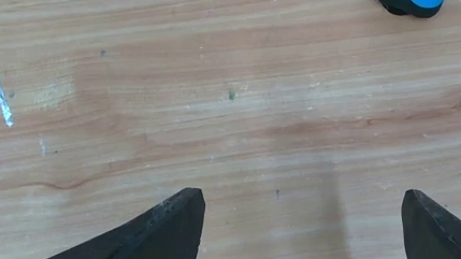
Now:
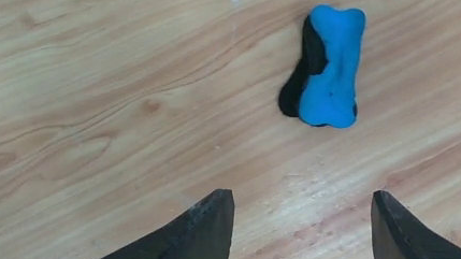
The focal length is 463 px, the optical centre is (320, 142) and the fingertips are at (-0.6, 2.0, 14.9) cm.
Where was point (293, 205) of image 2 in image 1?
[341, 90]
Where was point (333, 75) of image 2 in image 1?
out of view
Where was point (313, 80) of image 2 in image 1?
out of view
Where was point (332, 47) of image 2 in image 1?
out of view
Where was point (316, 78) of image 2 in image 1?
out of view
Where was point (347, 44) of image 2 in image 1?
out of view
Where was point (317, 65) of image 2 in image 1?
out of view
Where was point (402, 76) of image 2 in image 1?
out of view
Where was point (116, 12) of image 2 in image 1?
out of view
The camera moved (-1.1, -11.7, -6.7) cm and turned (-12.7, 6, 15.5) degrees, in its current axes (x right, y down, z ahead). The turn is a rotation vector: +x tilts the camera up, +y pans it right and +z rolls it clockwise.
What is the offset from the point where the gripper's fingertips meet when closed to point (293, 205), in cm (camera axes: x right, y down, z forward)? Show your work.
Same point in image 1: (341, 90)
Lens distortion: small
Without the rotation = (341, 90) rotated by (12.7, -6, -15.5) degrees = (263, -15)
Parallax in y = -15 − 205 = -220 px
Pixels from centre = -15 − 142 = -157 px
Depth = (focal length × move down − pixels from centre × move ahead) / parallax = (463 × (-11.7) − (-157) × (-6.7)) / (-220) = (-5417.1 − 1051.9) / (-220) = -6469 / (-220) = 29.4 cm
Right of the camera = (x − centre x) × depth / focal length = (293 − 320) × 29.4 / 463 = -1.7 cm
Down from the camera = (y − centre y) × depth / focal length = (205 − 142) × 29.4 / 463 = 4.0 cm
Offset = (right, down, depth) − fingertips = (-1.7, 4.0, 29.4) − (-0.6, 2.0, 14.9) = (-1.1, 2.0, 14.5) cm
Would closing now pinch that exact spot? no
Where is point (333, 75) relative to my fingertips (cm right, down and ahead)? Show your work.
Same point in image 1: out of view, so can't triangulate
Estimated depth ≈ 27.7 cm
Right of the camera = (x − centre x) × depth / focal length = (333 − 320) × 27.7 / 463 = 0.8 cm
Down from the camera = (y − centre y) × depth / focal length = (75 − 142) × 27.7 / 463 = -4.0 cm
Offset = (right, down, depth) − fingertips = (0.8, -4.0, 27.7) − (-0.6, 2.0, 14.9) = (1.4, -6.0, 12.8) cm
Would closing now pinch that exact spot? no
